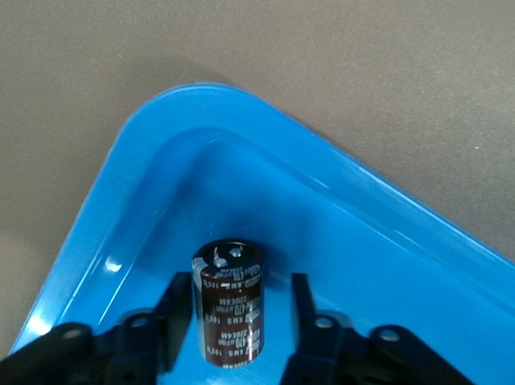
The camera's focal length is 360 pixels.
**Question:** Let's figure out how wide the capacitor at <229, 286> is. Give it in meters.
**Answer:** 0.027 meters.

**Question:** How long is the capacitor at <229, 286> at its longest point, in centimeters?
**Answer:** 5.1 centimeters.

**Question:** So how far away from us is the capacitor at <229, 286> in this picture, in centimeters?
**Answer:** 13.5 centimeters.

